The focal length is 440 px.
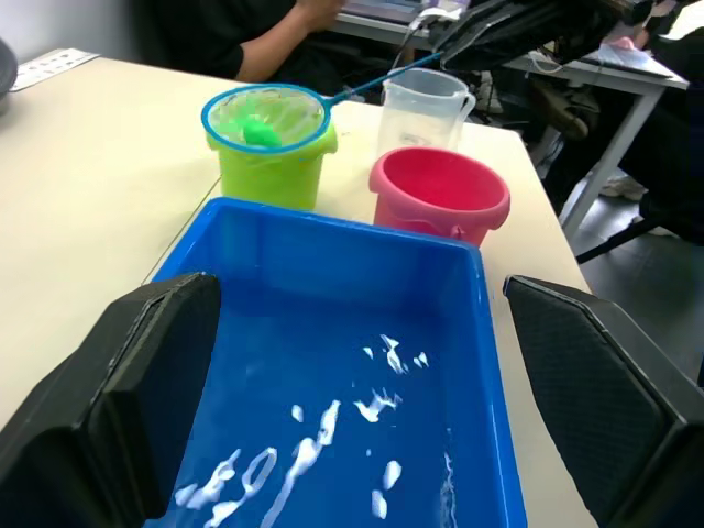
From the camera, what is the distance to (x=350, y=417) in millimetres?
258

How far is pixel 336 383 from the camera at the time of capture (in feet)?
0.901

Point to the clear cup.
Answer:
[428, 108]

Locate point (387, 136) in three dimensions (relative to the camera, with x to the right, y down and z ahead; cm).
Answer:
(4.4, -15.4, 53.0)

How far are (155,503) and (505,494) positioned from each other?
15.7 cm

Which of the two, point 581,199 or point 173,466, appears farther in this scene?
point 581,199

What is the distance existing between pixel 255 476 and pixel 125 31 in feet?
2.978

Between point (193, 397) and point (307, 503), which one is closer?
point (193, 397)

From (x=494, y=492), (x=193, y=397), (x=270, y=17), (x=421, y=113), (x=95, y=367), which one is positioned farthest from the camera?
(x=270, y=17)

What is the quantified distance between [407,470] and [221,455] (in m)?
0.100

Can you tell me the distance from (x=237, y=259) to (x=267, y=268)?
0.024 metres

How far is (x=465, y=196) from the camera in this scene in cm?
40.5

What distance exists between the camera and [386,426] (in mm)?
255

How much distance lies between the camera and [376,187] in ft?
1.122

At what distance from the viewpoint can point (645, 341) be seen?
0.065 metres

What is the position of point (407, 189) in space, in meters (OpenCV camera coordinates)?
(0.052, -0.069, 0.408)

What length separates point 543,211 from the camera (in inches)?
20.19

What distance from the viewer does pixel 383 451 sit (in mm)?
243

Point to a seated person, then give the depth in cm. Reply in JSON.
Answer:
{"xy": [254, 33], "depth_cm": 90.1}
